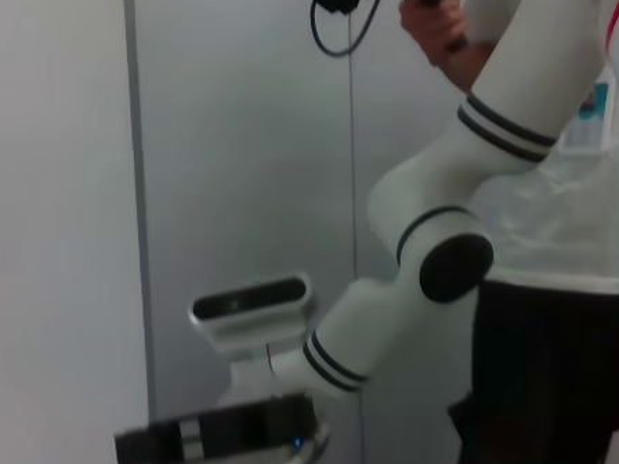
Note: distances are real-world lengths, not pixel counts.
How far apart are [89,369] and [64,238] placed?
5.96 inches

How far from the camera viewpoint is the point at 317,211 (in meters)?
1.45

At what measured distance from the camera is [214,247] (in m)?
1.39

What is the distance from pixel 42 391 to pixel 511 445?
68.1cm

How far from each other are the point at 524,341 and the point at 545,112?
0.57m

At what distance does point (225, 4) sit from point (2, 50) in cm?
53.0

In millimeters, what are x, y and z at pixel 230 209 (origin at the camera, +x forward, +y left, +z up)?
(1384, 131, 38)

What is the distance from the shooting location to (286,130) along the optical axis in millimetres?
1385

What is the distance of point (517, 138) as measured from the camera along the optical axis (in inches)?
29.15

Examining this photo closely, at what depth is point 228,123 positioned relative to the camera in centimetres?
133.6

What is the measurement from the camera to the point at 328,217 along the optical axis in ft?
4.80

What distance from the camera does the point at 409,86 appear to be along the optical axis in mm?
1472

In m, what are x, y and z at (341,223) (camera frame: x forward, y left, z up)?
(1.477, -0.057, 0.016)

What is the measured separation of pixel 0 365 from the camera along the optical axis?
2.959 feet

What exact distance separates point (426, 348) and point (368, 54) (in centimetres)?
56.9

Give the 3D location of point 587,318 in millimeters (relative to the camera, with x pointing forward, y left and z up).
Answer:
(1188, -378, -118)

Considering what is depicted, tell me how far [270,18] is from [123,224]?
56.5 centimetres

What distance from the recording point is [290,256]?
1.45 m

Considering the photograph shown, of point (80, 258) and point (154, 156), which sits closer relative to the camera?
point (80, 258)

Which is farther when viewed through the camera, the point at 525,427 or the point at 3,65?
the point at 525,427

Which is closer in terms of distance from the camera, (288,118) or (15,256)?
(15,256)
